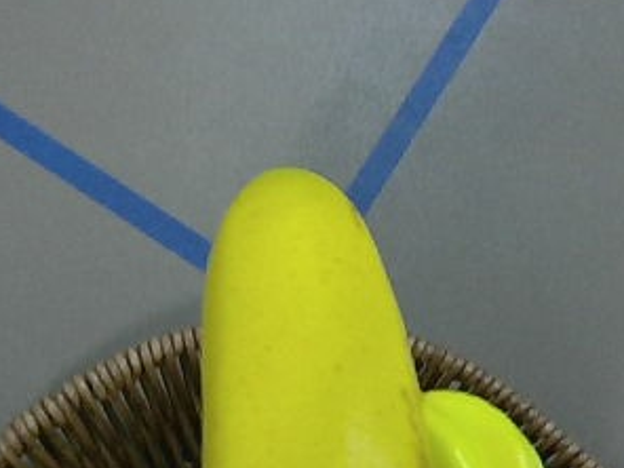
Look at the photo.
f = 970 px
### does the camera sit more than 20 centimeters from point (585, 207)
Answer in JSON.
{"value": true}

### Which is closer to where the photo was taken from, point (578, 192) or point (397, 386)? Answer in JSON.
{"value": "point (397, 386)"}

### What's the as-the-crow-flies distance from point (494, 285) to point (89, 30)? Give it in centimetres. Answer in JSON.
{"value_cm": 15.9}

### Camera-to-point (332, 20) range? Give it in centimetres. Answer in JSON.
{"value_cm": 34.2}

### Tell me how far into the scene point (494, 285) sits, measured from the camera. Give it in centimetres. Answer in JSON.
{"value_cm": 33.0}

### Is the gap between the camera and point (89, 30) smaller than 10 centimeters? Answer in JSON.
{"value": false}

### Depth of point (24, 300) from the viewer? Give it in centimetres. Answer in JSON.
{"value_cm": 29.9}

